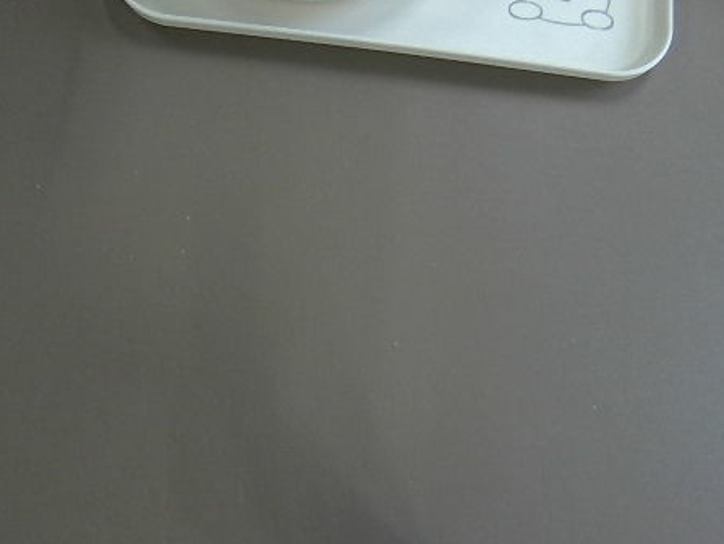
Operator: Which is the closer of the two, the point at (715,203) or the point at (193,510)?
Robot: point at (193,510)
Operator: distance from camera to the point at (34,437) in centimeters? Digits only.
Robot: 34.8
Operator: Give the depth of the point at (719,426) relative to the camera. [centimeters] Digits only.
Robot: 37.0
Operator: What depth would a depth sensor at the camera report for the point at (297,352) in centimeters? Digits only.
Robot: 36.7
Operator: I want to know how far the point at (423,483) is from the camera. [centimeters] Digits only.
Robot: 35.3
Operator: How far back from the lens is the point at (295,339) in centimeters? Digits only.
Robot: 36.9
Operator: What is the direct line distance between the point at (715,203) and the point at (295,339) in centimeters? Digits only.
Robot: 23.4
